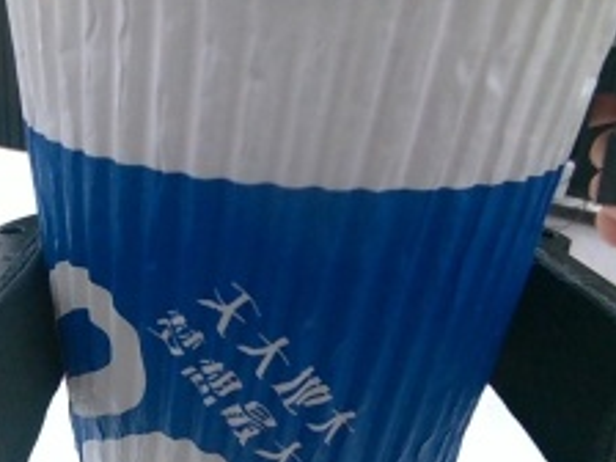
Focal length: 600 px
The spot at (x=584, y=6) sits 6 cm from the camera.
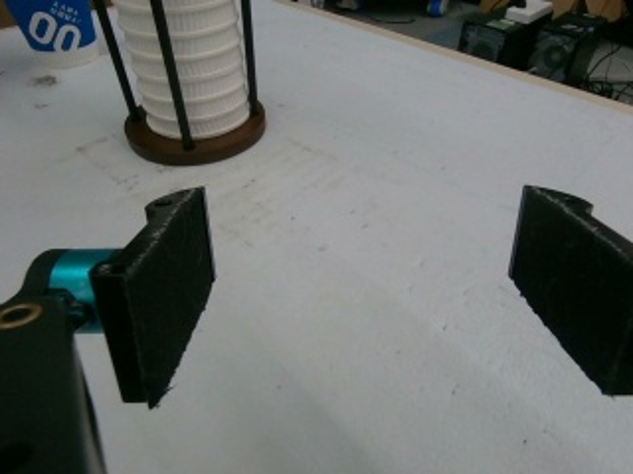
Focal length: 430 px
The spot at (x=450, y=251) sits 24 cm from the camera.
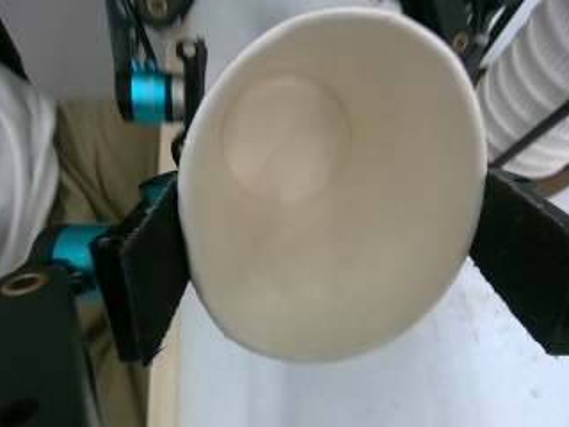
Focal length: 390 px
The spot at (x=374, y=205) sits 13 cm from the camera.
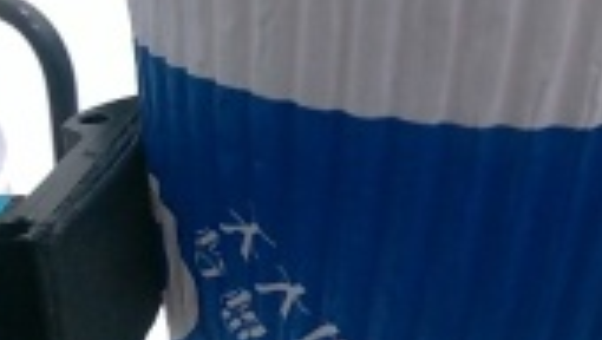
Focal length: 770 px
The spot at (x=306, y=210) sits 7 cm from the camera.
